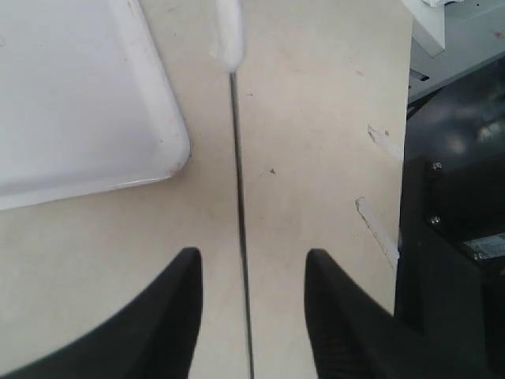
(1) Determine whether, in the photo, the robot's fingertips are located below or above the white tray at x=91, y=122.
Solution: below
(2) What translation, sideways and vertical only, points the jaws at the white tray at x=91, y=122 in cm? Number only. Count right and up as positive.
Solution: -9.9, 1.6
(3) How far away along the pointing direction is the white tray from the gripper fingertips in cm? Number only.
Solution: 13.4
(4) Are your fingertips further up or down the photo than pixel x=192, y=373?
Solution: up
